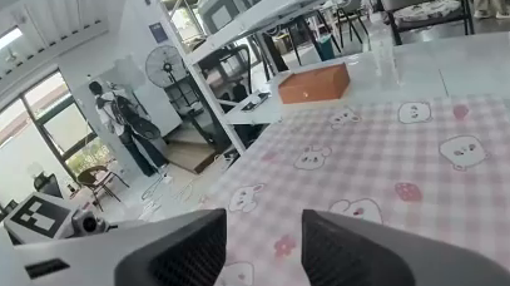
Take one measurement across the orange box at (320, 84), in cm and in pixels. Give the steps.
Actual span ≈ 26.5 cm
Endpoints: (280, 93), (349, 79)
Apparent span = sqrt((349 - 280)^2 + (93 - 79)^2) = 70 px
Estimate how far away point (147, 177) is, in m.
2.635
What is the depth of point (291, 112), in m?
0.693
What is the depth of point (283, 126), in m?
0.627
